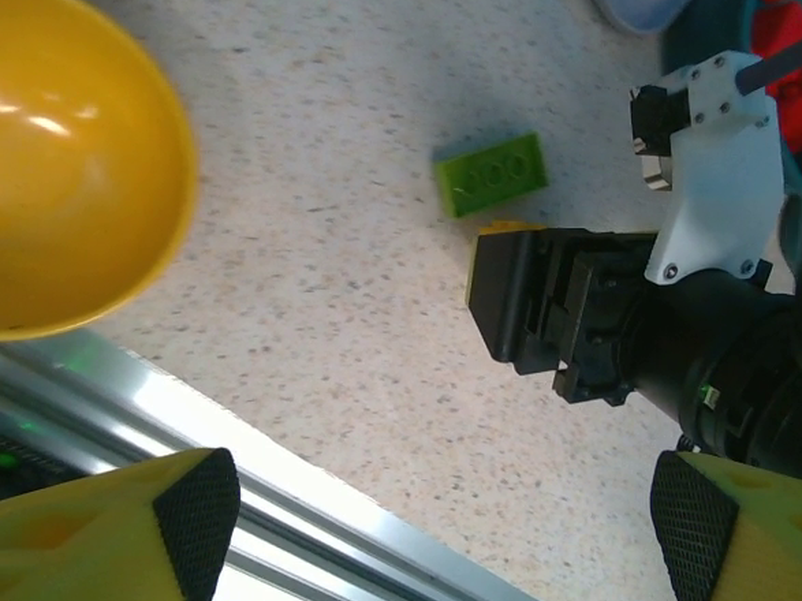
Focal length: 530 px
forward gap from the fingertips along the gripper's pointing direction to the yellow bowl seen at (67,159): 0.134 m
sideways and up-down fingertip shift to the yellow bowl seen at (67,159): 0.148 m left / 0.022 m up
